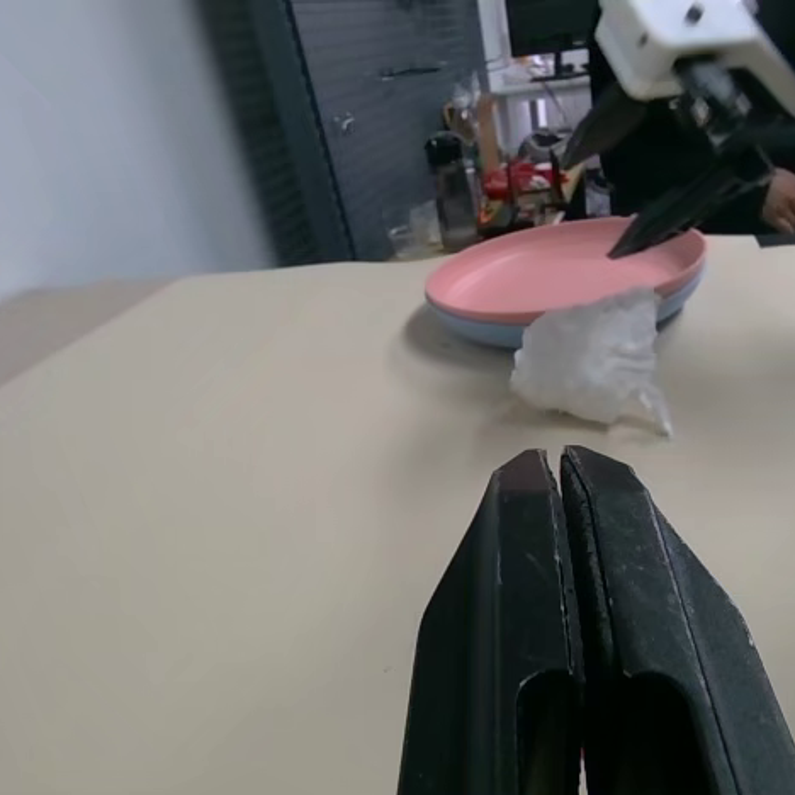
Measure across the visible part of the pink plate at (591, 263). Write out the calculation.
Real span ≈ 19.8 cm
Edge pixels: (427, 296), (704, 242)
Apparent span = √((704 − 427)² + (296 − 242)²) = 282 px
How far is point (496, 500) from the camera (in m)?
0.08
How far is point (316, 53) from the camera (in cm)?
106.2
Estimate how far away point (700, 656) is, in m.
0.06
